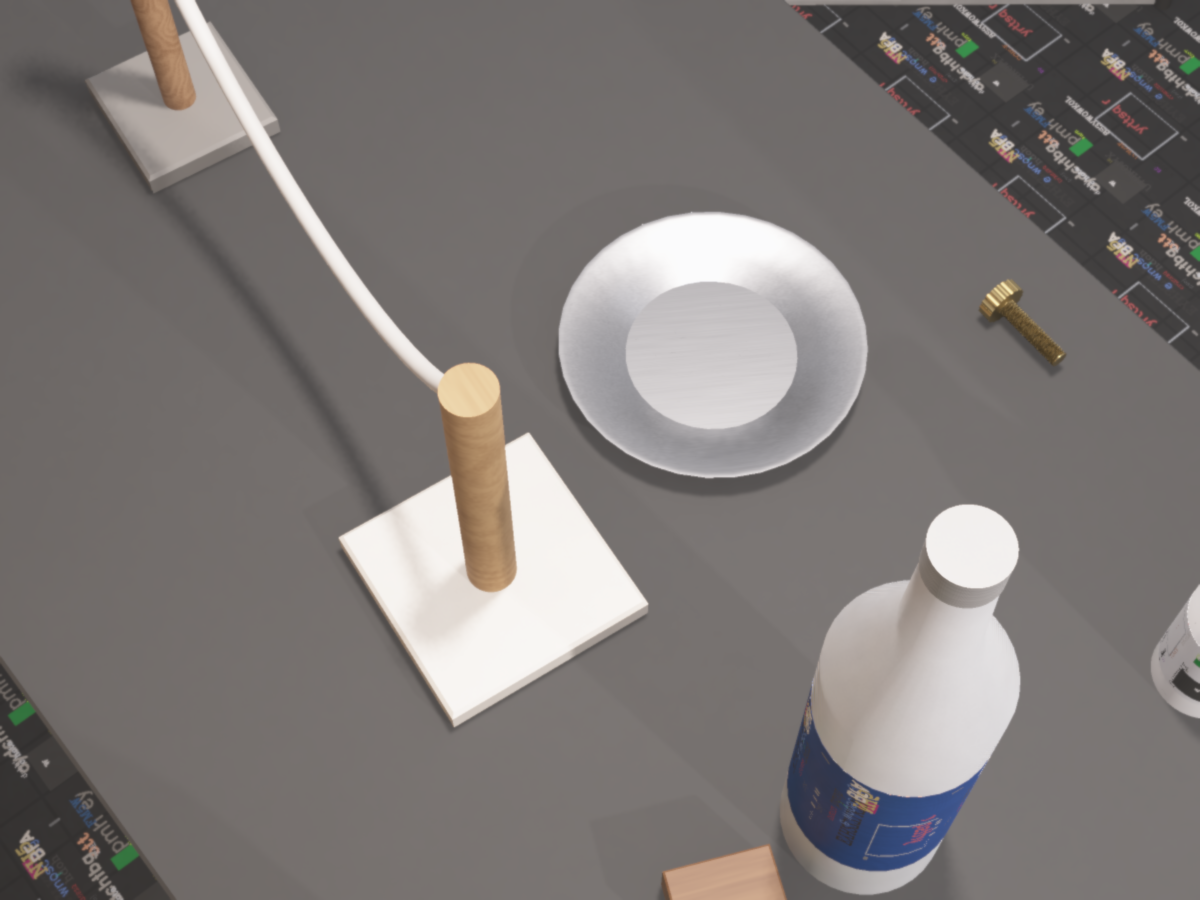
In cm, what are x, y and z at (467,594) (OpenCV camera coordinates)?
(-6.5, 7.0, 91.9)

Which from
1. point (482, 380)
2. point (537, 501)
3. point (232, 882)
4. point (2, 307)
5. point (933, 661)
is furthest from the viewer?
point (2, 307)

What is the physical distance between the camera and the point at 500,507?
33.20 inches

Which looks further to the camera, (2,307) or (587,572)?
(2,307)

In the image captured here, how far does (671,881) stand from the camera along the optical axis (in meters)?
0.84

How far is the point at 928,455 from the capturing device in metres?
0.97

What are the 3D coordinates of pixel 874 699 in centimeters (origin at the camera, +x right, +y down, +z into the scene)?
(10.1, 9.1, 69.1)

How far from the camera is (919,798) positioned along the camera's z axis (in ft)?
2.41

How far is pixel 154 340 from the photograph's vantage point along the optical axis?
1.00 metres

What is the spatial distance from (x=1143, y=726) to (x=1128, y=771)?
0.03m

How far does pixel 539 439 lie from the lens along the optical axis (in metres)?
0.97

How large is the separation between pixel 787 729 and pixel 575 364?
21.9 centimetres

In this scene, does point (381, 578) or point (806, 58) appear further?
point (806, 58)

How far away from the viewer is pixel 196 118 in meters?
1.05

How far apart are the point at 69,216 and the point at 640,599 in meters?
0.39

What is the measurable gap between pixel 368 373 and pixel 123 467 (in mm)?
135

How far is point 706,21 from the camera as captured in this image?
1.10 meters
